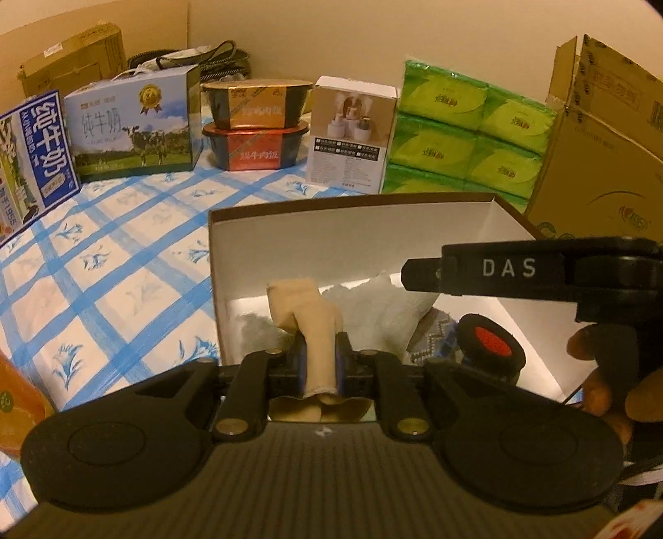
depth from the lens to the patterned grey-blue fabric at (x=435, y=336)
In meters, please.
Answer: Maybe 0.278 m.
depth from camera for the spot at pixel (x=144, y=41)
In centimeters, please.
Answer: It's 96.7 cm away.
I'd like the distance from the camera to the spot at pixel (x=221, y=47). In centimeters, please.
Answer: Approximately 103.5 cm.
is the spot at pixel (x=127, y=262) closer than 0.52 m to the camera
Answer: yes
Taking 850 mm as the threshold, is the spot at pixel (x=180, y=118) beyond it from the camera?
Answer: no
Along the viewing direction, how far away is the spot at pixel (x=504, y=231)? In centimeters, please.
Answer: Estimated at 34.0 cm.
